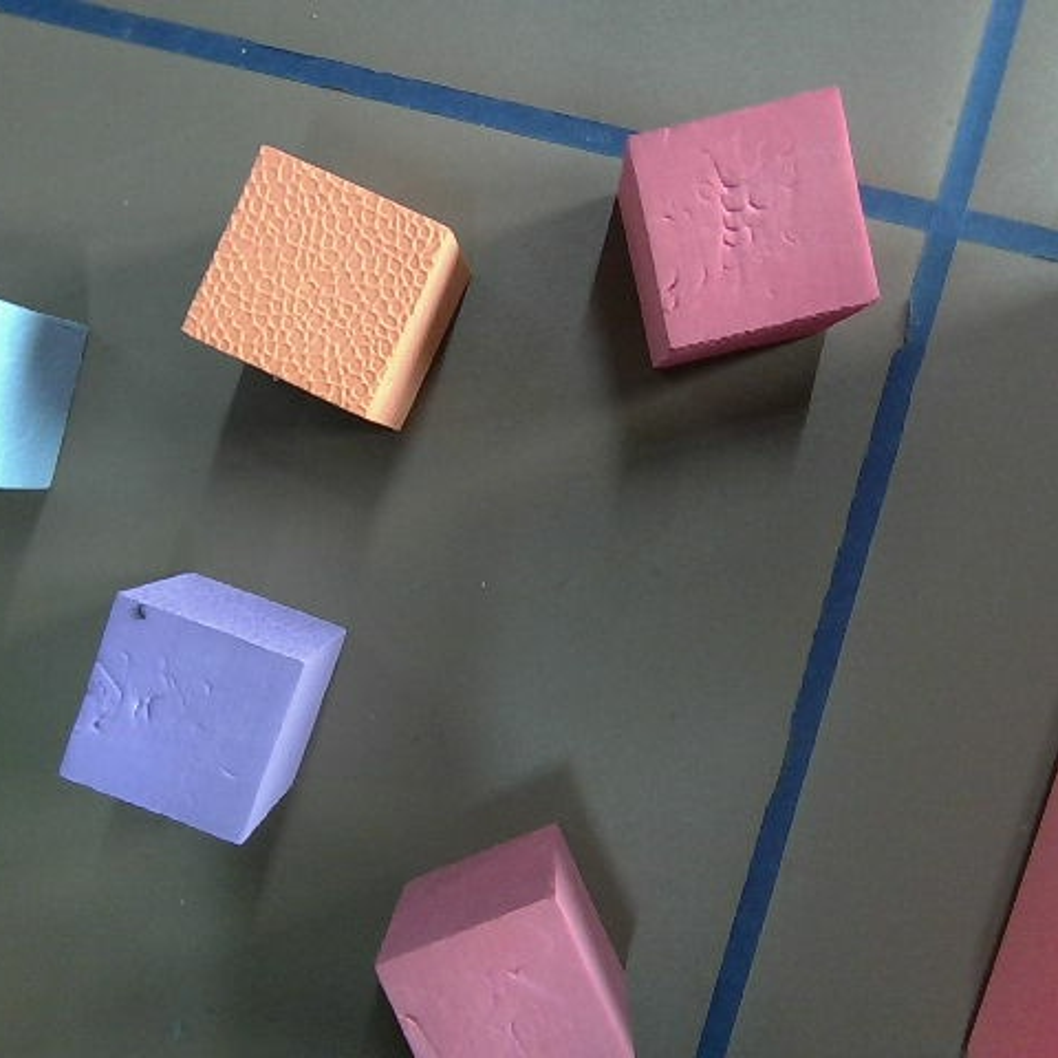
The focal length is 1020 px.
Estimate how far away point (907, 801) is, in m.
0.34
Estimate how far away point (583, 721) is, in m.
0.35
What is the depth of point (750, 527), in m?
0.34
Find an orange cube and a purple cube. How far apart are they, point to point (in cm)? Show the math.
Orange cube: pixel (333, 287), depth ≈ 29.1 cm
Purple cube: pixel (212, 673), depth ≈ 30.0 cm
Gap in the image plane ≈ 11.7 cm
Depth gap = 30.0 - 29.1 = 0.9 cm
Straight-line distance = sqrt(gap in the image plane^2 + depth gap^2) = sqrt(11.7^2 + 0.9^2) = 11.7 cm
